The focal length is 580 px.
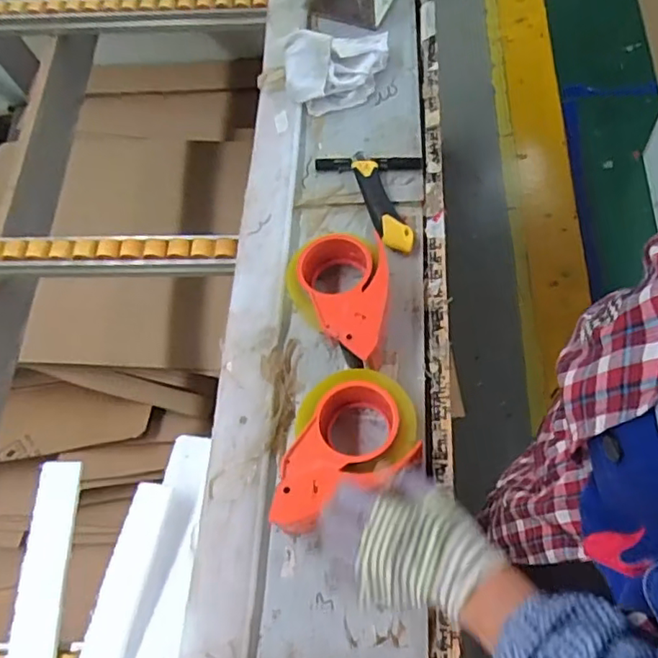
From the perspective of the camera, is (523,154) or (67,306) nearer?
(67,306)

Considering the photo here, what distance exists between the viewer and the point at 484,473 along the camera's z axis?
4.261 feet

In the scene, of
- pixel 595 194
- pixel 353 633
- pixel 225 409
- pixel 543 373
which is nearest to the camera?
pixel 353 633

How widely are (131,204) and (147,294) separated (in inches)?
29.65

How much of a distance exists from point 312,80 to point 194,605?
24.39 inches

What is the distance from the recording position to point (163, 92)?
1.561m

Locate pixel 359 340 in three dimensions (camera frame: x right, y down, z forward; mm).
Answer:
(34, 11, 569)

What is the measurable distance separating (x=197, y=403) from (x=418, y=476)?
775 millimetres

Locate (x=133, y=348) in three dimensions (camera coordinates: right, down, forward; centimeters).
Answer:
(-36.2, 3.8, 116.0)

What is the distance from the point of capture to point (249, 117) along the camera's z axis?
1376 mm

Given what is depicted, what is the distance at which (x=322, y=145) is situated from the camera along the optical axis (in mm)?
765

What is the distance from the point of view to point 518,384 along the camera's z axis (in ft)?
4.558

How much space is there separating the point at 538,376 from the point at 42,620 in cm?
114.5

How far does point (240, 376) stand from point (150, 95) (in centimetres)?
120.7

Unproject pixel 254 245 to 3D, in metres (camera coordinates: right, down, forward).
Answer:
(-0.081, -0.096, 0.687)

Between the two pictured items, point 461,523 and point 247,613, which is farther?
point 247,613

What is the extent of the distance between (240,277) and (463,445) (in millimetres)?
848

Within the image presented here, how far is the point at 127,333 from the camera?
45.61 inches

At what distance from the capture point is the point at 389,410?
552mm

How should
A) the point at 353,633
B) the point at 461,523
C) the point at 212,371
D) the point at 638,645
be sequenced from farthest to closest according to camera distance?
the point at 212,371
the point at 353,633
the point at 461,523
the point at 638,645

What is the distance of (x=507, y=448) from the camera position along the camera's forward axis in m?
1.323

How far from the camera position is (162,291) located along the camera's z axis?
1.099 meters

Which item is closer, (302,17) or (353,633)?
(353,633)
